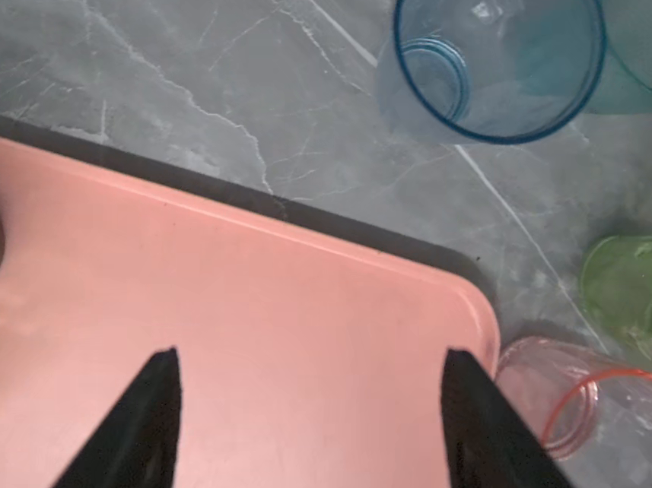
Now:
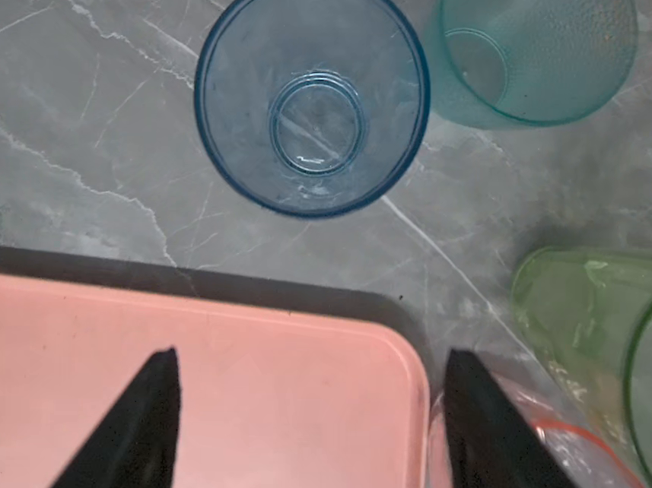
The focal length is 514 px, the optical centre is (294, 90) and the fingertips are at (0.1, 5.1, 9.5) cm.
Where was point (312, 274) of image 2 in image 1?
[398, 222]
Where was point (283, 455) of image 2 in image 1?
[352, 383]
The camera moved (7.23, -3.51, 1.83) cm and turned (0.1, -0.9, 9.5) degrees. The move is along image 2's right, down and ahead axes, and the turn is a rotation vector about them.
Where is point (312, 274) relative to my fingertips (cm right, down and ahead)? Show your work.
In image 1: (398, 222)
Lens distortion: small
Corrected for the turn = (398, 222) rotated by (-0.1, 0.9, -9.5) degrees = (427, 204)
Disparity in x = 427 − 312 = 115 px
Pixels from centre = 427 − 294 = 133 px
Depth = (focal length × move right − pixels from centre × move ahead) / disparity = (514 × 7.23 − 133 × 1.83) / 115 = (3716.22 − 243.39) / 115 = 3472.83 / 115 = 30.2 cm
Right of the camera ≈ 1.0 cm
Down from the camera ≈ 10.2 cm
Offset = (right, down, depth) − fingertips = (1.0, 10.2, 30.2) − (0.1, 5.1, 9.5) = (0.9, 5.1, 20.7) cm
Would the fingertips close on that exact spot? no
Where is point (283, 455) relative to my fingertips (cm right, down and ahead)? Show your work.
In image 1: (352, 383)
Lens distortion: small
Corrected for the turn = (352, 383) rotated by (-0.1, 0.9, -9.5) degrees = (408, 371)
Disparity in x = 408 − 283 = 125 px
Pixels from centre = 408 − 294 = 114 px
Depth = (focal length × move right − pixels from centre × move ahead) / disparity = (514 × 7.23 − 114 × 1.83) / 125 = (3716.22 − 208.62) / 125 = 3507.6 / 125 = 28.1 cm
Right of the camera ≈ -0.7 cm
Down from the camera ≈ 18.8 cm
Offset = (right, down, depth) − fingertips = (-0.7, 18.8, 28.1) − (0.1, 5.1, 9.5) = (-0.8, 13.7, 18.6) cm
Would the fingertips close on that exact spot? no
